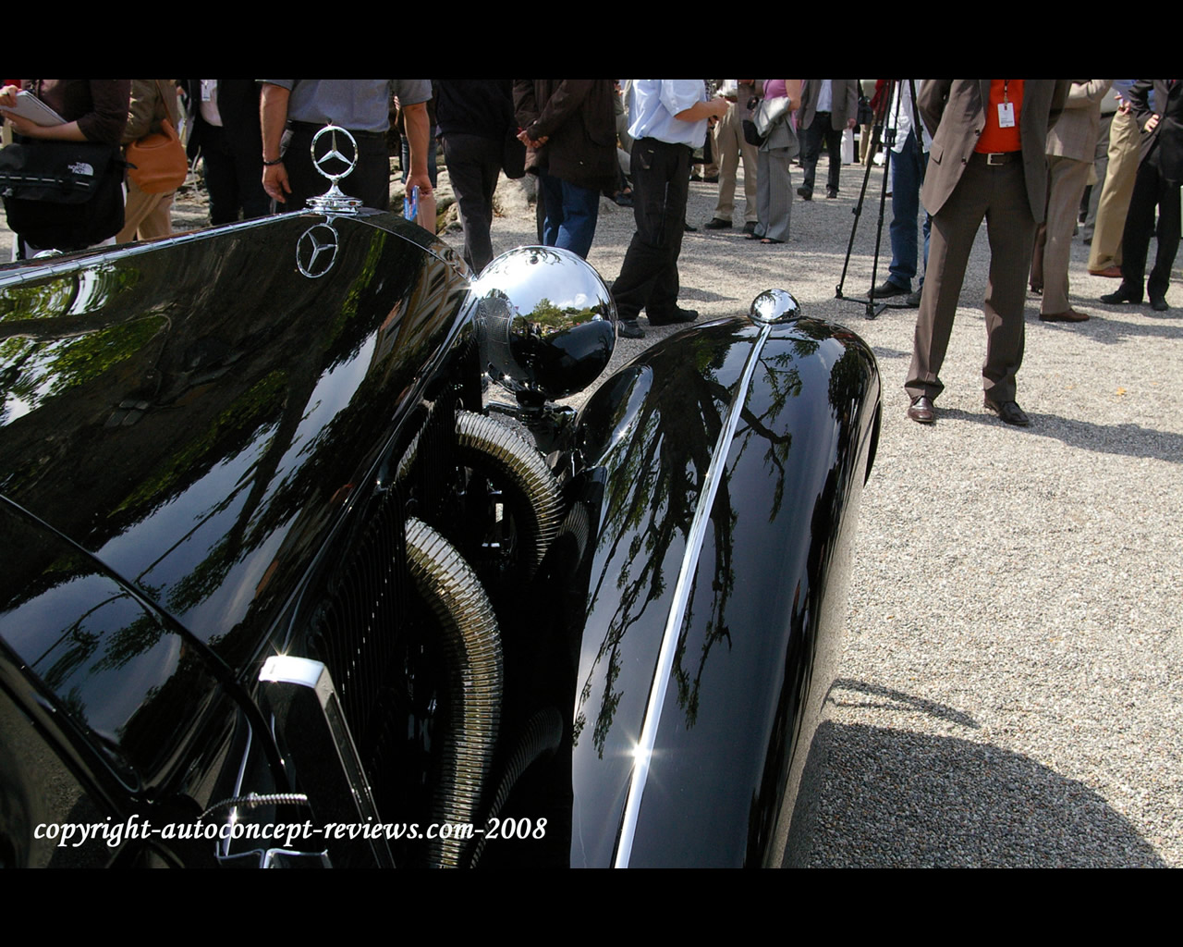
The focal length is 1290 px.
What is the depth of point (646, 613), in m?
2.06
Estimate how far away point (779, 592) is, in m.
2.09
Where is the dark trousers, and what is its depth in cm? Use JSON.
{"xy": [1001, 286], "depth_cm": 436.8}
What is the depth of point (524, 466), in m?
2.40
